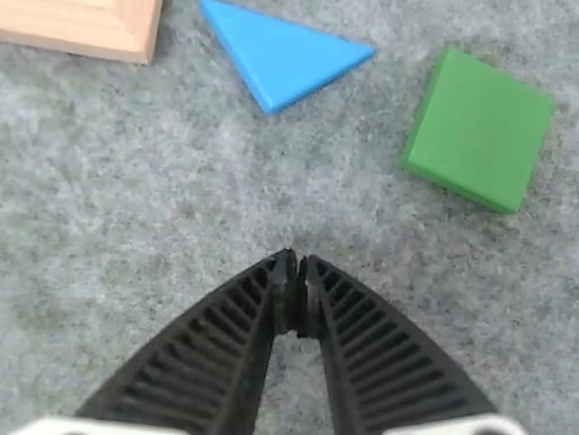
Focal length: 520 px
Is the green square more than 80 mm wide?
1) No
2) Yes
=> 1
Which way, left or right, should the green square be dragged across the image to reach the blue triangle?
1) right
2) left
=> 2
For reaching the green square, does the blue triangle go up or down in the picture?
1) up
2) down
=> 2
